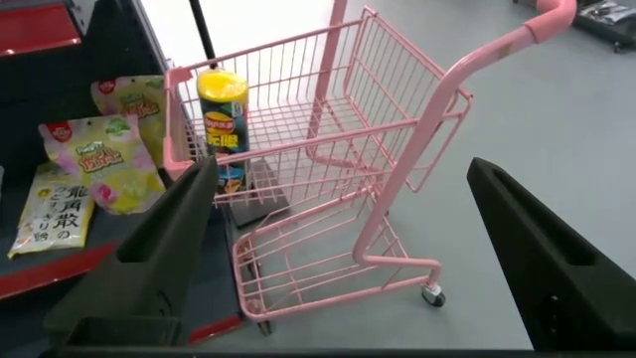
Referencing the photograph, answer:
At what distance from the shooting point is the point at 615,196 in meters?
1.37

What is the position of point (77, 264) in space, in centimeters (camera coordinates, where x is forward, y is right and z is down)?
(63.8, -45.6, 16.1)

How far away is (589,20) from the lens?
227.6cm

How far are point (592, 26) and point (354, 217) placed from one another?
241.0 centimetres

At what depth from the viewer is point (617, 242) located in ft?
4.03

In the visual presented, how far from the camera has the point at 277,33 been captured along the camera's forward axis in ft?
7.66

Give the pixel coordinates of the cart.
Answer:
[417, 129]

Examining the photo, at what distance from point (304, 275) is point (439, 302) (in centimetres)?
44.5

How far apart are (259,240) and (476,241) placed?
0.81m

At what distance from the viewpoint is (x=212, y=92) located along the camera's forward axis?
42.8 cm

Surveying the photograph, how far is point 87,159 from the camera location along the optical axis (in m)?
0.60

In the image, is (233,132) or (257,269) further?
(257,269)

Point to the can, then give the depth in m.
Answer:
(222, 127), 0.469 m

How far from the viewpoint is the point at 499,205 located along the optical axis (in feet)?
0.32

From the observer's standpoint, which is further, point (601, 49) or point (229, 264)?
point (601, 49)

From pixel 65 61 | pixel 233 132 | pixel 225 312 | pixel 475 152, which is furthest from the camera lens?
pixel 475 152

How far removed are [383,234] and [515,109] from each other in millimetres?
1135

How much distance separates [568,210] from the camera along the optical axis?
4.371ft

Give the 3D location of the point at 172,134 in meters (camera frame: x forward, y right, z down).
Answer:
(0.537, -0.229, -0.076)
